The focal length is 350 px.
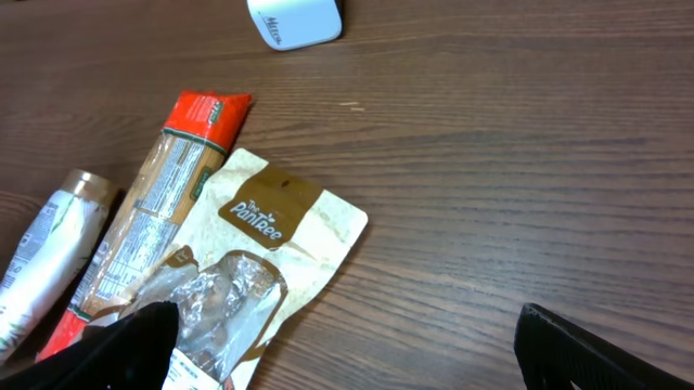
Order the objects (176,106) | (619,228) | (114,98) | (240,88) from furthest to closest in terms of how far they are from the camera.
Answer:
1. (114,98)
2. (240,88)
3. (176,106)
4. (619,228)

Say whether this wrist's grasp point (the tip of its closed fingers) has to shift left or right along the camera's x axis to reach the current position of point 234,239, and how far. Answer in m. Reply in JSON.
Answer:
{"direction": "left", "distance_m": 0.089}

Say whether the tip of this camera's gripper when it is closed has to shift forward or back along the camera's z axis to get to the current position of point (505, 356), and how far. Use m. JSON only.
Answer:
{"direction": "forward", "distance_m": 0.127}

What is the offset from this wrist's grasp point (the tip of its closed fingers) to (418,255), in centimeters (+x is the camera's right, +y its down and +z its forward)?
(5.6, 1.1, 16.9)

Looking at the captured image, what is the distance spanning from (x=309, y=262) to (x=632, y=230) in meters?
0.217

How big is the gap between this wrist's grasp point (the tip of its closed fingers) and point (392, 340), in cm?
17.0

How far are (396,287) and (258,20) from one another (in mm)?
297

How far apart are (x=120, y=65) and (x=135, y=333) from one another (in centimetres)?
53.8

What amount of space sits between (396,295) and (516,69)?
0.698 feet

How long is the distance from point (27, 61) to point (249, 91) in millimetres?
491

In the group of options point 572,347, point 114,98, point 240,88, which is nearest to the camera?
point 572,347

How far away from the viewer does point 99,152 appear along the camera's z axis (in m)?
0.435

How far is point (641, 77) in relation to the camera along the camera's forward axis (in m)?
0.261

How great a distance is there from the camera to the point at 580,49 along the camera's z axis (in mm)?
284

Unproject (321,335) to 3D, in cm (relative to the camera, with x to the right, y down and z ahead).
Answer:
(-1.7, 10.7, 26.3)

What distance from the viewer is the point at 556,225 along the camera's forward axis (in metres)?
0.241

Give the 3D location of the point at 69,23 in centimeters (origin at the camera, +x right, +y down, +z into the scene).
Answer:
(-46.7, -29.1, 59.4)

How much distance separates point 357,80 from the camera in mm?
346

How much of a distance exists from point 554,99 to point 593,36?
6.7 centimetres

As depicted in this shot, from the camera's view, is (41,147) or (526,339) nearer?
(526,339)

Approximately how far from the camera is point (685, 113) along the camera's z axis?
0.242m

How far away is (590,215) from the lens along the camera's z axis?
0.237 m

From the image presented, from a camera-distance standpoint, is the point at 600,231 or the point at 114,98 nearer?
the point at 600,231

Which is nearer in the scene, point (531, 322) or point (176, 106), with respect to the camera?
point (531, 322)

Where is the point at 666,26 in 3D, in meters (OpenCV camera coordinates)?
(0.248, -0.129, 0.269)

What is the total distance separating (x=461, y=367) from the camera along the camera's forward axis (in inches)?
8.95

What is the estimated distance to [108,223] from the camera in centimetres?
37.8
